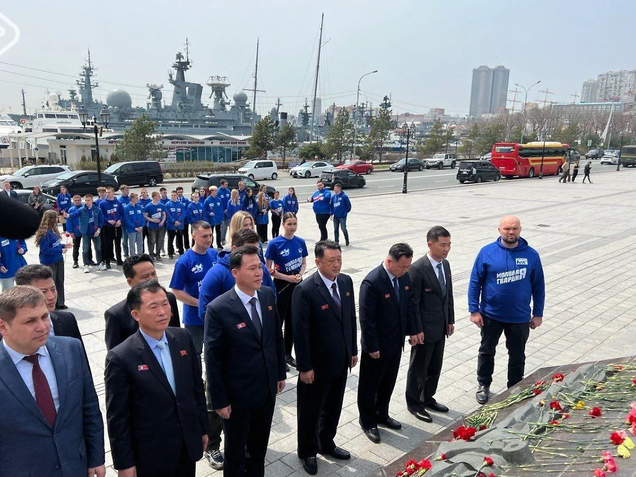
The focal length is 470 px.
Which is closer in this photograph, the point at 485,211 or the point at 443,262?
the point at 443,262

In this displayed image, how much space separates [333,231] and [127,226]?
6.91m

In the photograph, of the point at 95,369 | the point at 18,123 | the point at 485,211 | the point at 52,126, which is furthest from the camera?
the point at 18,123

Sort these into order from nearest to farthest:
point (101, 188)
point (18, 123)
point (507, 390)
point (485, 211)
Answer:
point (507, 390) → point (101, 188) → point (485, 211) → point (18, 123)

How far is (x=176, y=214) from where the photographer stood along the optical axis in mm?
12059

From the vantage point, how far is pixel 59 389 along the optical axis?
2.62 metres

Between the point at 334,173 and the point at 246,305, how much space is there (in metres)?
29.7

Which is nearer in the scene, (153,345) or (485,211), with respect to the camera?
(153,345)

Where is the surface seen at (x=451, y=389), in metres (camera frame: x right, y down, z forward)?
(1.63, 1.84, 5.76)

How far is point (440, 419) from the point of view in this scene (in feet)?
16.7

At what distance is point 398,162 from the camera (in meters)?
47.0

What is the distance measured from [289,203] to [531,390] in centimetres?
959

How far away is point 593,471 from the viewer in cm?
255

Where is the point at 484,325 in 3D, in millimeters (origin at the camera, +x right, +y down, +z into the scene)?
(1926, 1008, 5483)

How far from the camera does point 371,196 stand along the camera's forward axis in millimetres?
27000

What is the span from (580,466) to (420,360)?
2.38 metres

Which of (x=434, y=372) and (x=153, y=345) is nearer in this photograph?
(x=153, y=345)

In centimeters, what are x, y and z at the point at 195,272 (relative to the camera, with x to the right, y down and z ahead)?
(-134, 37, 512)

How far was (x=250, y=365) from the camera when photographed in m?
3.61

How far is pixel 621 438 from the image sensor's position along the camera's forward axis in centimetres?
285

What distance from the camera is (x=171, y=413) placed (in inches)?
117

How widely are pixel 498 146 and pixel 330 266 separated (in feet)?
131

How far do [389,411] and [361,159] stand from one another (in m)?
51.8
